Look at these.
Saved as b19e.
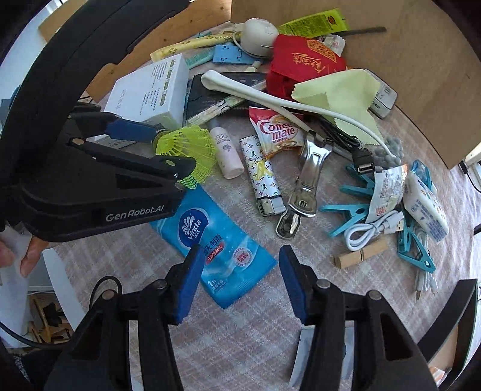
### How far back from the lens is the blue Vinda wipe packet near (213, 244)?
Approximately 0.156 m.

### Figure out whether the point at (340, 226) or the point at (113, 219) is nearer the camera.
The point at (113, 219).

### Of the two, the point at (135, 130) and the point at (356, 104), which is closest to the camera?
The point at (135, 130).

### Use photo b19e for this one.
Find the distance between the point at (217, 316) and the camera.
Approximately 0.145 m.

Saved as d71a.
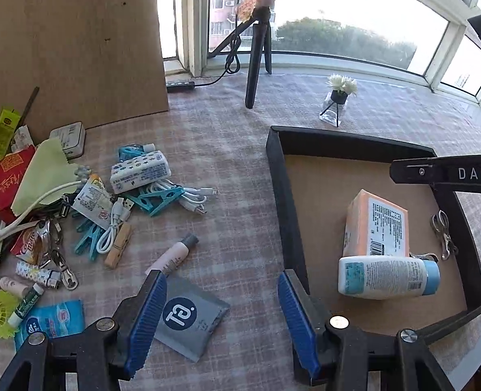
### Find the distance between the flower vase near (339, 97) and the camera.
Approximately 0.399 m.

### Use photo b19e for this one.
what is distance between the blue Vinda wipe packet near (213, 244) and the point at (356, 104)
Approximately 0.225 m.

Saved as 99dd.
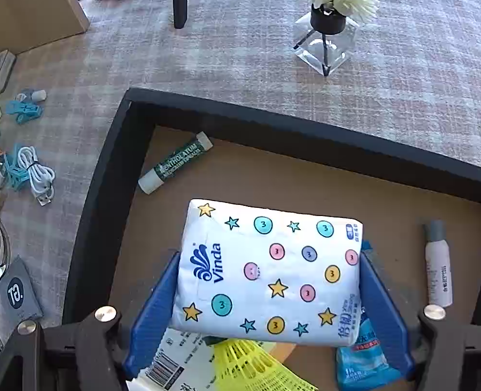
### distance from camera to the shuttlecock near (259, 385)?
Approximately 0.142 m.

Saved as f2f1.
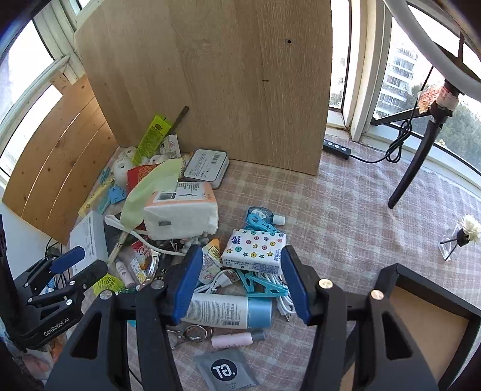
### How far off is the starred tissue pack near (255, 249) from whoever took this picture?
Approximately 0.215 m.

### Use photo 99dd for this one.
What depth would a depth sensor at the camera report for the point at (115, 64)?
Approximately 0.289 m.

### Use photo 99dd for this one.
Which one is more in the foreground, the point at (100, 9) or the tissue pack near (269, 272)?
The tissue pack near (269, 272).

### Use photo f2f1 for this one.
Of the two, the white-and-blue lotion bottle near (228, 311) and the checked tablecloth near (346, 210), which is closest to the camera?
The white-and-blue lotion bottle.

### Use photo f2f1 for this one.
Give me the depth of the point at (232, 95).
Approximately 0.237 m.

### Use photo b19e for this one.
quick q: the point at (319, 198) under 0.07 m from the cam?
No.

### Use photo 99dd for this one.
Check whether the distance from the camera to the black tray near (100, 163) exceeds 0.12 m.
Yes.

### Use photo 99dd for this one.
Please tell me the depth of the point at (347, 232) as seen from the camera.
Approximately 0.111 m.

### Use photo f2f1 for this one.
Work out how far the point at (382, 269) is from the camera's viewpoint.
Approximately 0.191 m.

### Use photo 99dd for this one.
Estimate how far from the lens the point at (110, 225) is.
Approximately 0.233 m.

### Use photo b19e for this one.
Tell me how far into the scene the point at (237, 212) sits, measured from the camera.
Approximately 0.169 m.

